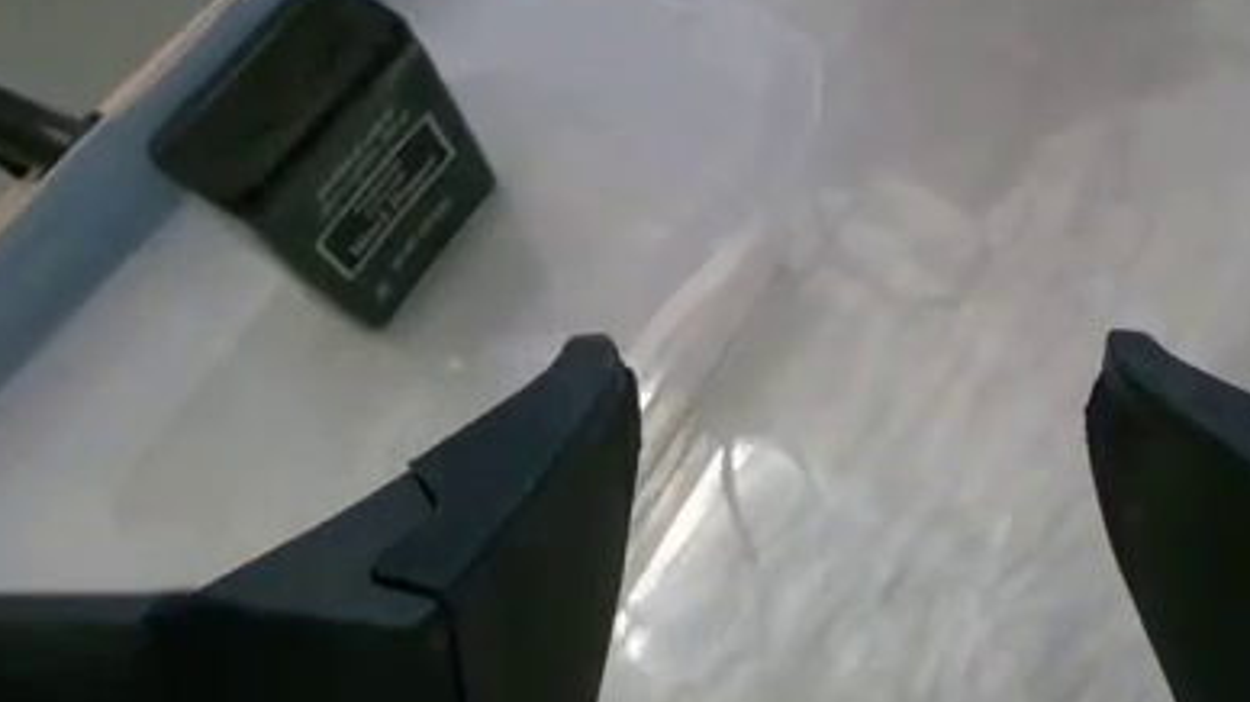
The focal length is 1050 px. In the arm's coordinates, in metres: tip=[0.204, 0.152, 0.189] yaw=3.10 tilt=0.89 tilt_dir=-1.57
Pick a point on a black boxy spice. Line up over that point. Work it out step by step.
Black boxy spice: at (330, 143)
Where the gripper would land: (840, 655)
Offset right in the picture ≈ -0.112 m
Offset up in the picture ≈ 0.093 m
Picture right, in the arm's axes = (cos(yaw), sin(yaw)) = (cos(3.10), sin(3.10)) = (-0.999, 0.042)
Picture up, in the arm's axes = (-sin(yaw), cos(yaw)) = (-0.042, -0.999)
Move = offset right × picture right + offset up × picture up = -0.112 × (-0.999, 0.042) + 0.093 × (-0.042, -0.999) = (0.108, -0.098) m
New position = tip + move = (0.204, 0.152) + (0.108, -0.098) = (0.312, 0.054) m
Distance to move = √(0.108² + (-0.098)²) = 0.146 m
Lined up before moving (within 0.02 m)? 0.146 ≥ 0.02, so no
